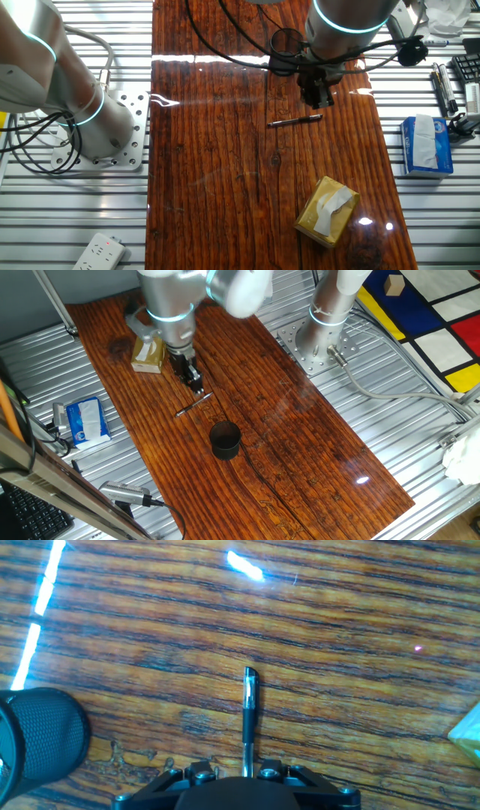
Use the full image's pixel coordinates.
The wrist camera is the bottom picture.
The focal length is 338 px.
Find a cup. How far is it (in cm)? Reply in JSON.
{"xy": [37, 737], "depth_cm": 23.8}
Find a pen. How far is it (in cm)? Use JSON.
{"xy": [249, 716], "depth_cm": 28.8}
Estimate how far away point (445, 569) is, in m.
0.299
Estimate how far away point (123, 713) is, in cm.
29.9
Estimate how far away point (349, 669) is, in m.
0.296
